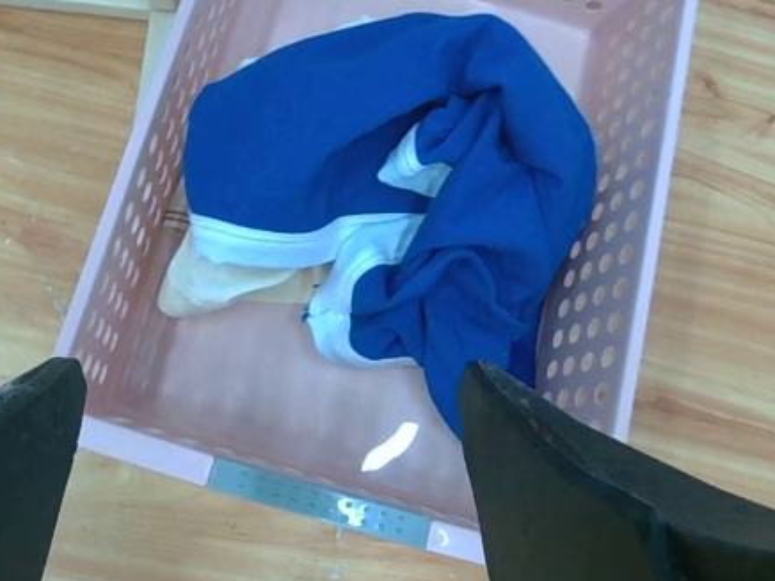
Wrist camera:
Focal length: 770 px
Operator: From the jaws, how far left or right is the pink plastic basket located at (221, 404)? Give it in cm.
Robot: Left: 3.0 cm.
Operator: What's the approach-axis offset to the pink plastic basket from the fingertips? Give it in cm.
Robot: 10.1 cm.
